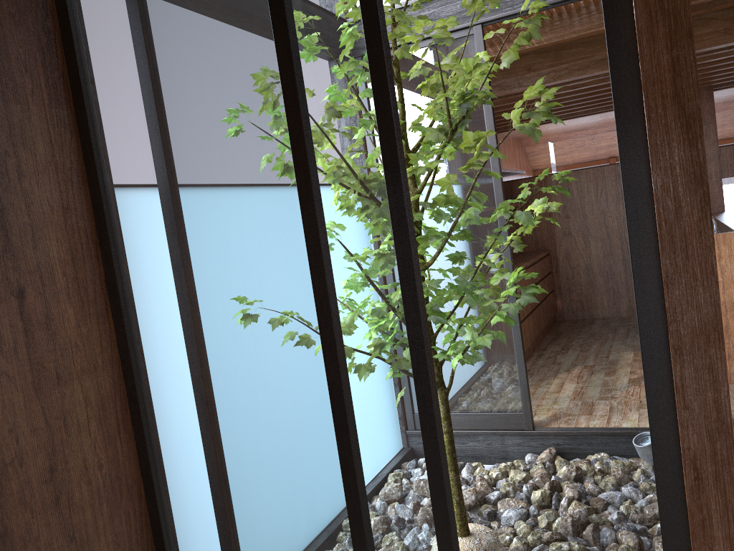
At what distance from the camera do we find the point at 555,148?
6603 millimetres

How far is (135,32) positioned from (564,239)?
551cm

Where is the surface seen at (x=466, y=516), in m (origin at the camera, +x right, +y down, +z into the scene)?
(0.39, 1.03, 2.76)

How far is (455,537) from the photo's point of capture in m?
1.67

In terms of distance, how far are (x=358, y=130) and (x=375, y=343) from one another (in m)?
0.55

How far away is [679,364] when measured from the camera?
1.31 meters

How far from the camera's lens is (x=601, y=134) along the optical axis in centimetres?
640

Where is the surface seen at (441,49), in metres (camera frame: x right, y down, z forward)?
(0.36, -1.28, 3.54)

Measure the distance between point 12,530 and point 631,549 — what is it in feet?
7.01

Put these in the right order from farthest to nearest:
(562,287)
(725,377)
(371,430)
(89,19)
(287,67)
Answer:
(562,287), (89,19), (371,430), (287,67), (725,377)

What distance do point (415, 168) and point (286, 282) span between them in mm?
1179

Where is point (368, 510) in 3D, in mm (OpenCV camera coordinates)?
(-25, 627, 1724)

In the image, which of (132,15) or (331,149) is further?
(132,15)

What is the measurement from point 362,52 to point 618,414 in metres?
2.89

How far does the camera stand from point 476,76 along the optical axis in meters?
2.93

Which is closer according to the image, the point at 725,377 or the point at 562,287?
the point at 725,377

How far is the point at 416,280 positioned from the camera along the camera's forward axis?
62.7 inches

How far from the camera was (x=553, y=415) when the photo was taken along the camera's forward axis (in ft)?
12.6

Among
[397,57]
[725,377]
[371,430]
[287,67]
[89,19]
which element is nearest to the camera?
[725,377]

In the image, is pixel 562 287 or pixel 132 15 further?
pixel 562 287

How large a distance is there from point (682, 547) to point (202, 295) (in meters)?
1.37

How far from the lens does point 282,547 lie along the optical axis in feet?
6.04

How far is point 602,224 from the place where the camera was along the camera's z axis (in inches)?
254
